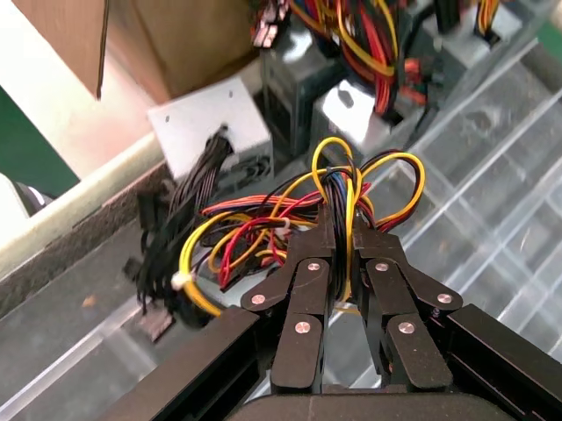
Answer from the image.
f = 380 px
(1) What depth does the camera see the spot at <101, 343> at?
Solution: 40.3 cm
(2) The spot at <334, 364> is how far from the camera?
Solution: 40.7 cm
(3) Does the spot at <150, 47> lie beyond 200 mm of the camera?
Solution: Yes
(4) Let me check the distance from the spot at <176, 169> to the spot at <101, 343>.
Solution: 21.9 cm
